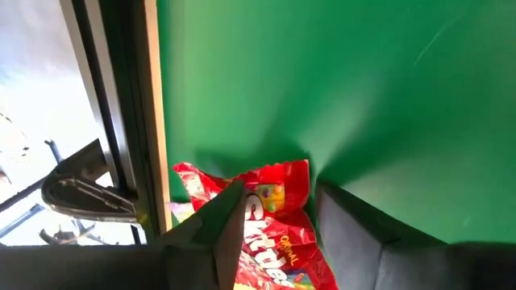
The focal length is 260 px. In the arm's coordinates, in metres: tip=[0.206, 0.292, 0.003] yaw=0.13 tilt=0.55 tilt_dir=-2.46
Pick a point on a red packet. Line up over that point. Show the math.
Red packet: pixel (277, 234)
Where the gripper would land: (283, 193)
Gap right in the image ≈ 0.004 m
Gap up in the image ≈ -0.010 m
Image right, in the arm's axes = (cos(yaw), sin(yaw)) = (cos(0.13), sin(0.13)) = (0.992, 0.130)
Image up, in the arm's axes = (-sin(yaw), cos(yaw)) = (-0.130, 0.992)
Move = gap right * image right + gap up * image up = 0.004 * (0.992, 0.130) + (-0.010) * (-0.130, 0.992) = (0.005, -0.009) m
New position = tip + move = (0.206, 0.292) + (0.005, -0.009) = (0.211, 0.283) m
Length of the move = sqrt(0.005^2 + (-0.009)^2) = 0.010 m
Lined up before moving (within 0.02 m)? 0.010 < 0.02, so yes
